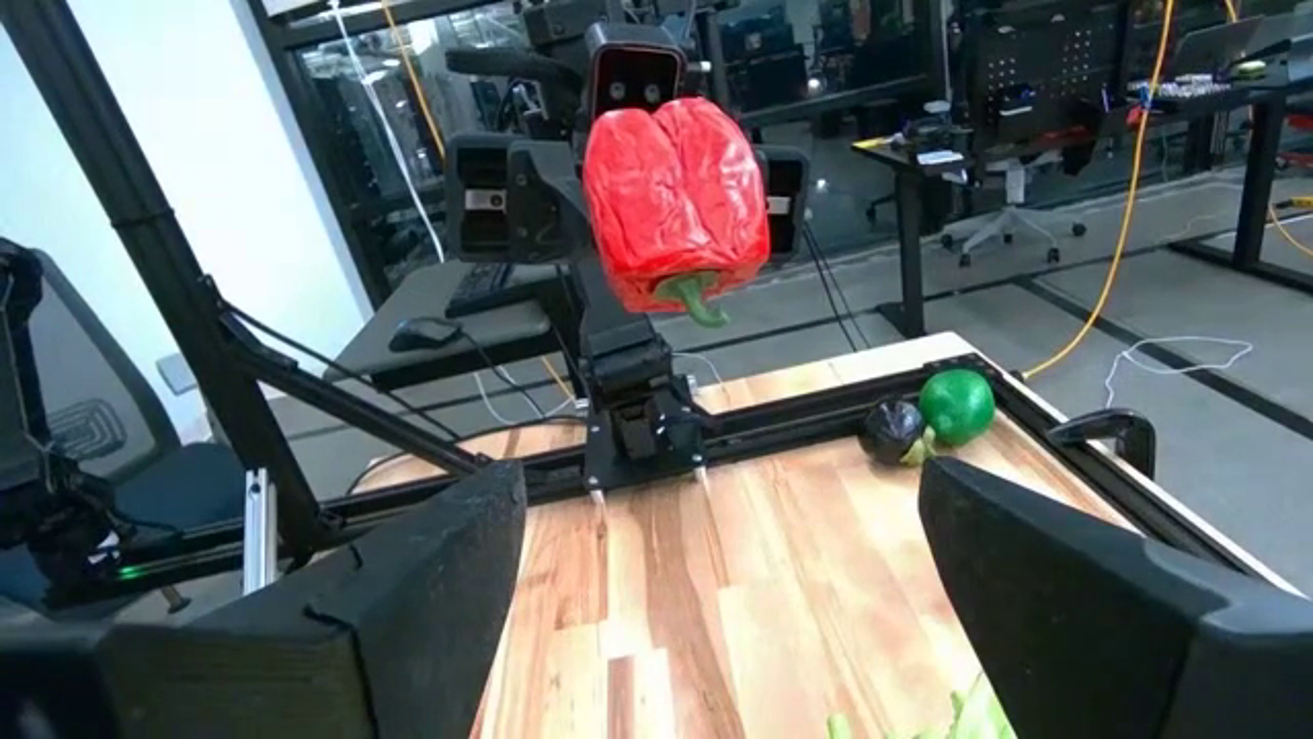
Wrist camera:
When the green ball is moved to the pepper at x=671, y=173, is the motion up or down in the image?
up
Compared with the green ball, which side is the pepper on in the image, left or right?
left
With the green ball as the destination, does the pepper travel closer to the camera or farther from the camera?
farther
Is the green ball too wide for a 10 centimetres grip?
no
